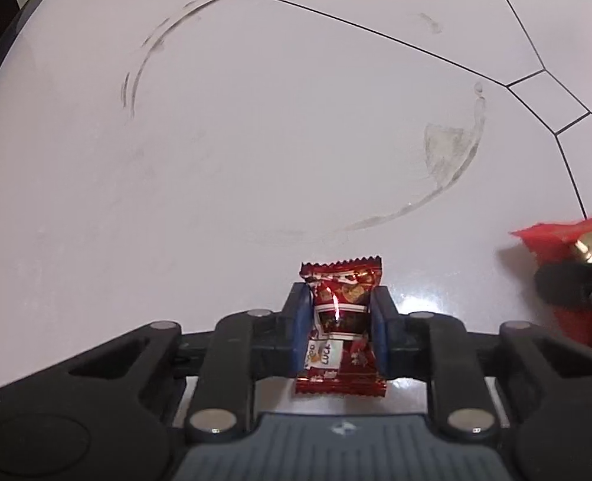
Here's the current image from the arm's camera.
<question>Estimate how far from the lens the small dark-red foil candy packet at (340,326) is. [m]</question>
<answer>Approximately 0.151 m.</answer>
<question>please estimate depth for the point at (153,58)
[m]</question>
<answer>Approximately 0.253 m.</answer>
<question>Please tell me the depth of the point at (267,344) as seen from the camera. [m]</question>
<answer>Approximately 0.101 m.</answer>
